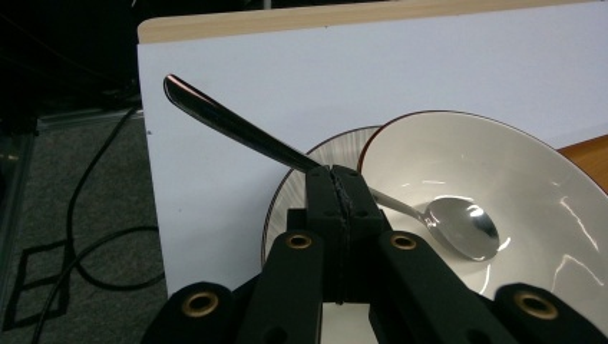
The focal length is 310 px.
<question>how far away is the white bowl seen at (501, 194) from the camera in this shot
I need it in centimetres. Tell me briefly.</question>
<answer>The distance from the camera to the white bowl seen at (501, 194) is 17.2 cm.</answer>
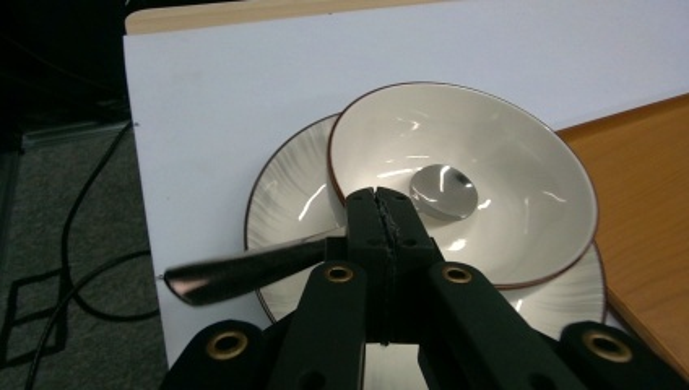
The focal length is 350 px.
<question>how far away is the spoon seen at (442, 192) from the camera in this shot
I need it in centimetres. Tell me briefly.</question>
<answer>The distance from the camera to the spoon seen at (442, 192) is 18.6 cm.</answer>
